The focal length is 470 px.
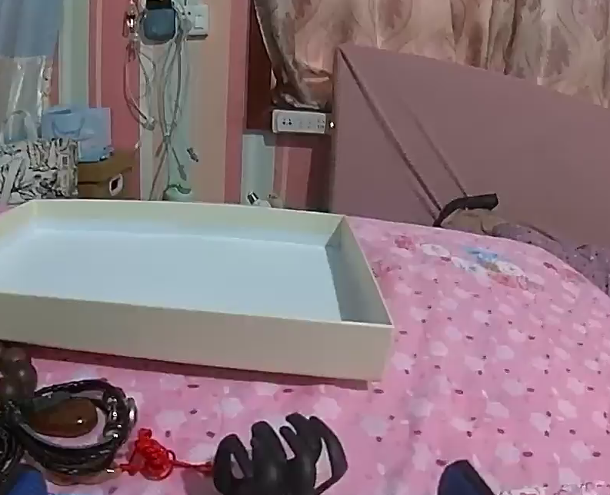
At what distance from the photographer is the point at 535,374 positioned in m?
0.283

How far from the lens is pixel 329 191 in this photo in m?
1.239

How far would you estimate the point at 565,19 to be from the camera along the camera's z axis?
1.218 m

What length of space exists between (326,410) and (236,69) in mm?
1151

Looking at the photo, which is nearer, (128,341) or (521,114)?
(128,341)

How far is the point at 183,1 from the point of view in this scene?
44.68 inches

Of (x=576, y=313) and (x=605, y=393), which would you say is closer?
(x=605, y=393)

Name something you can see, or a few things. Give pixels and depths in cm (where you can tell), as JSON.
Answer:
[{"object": "empty white tray", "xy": [131, 320], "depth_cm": 23.1}, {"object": "red knot ornament", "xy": [155, 456], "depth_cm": 17.6}, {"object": "dark braided bracelet", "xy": [78, 421]}, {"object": "pink headboard", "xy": [547, 151], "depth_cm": 127.5}]

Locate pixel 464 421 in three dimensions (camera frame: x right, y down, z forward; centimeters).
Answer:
(8.9, 9.1, 23.6)

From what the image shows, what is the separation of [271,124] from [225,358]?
111.4 cm

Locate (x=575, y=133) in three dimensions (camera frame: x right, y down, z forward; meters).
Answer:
(0.847, -0.385, 1.285)

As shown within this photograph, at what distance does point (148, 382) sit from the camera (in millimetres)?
241

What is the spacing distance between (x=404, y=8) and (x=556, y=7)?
0.526 m

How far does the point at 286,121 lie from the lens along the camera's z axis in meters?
1.248

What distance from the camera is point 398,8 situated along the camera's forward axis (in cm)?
119.3

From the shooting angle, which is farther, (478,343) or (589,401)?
(478,343)

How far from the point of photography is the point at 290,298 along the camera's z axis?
0.350 m

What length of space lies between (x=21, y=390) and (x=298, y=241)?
12.05 inches
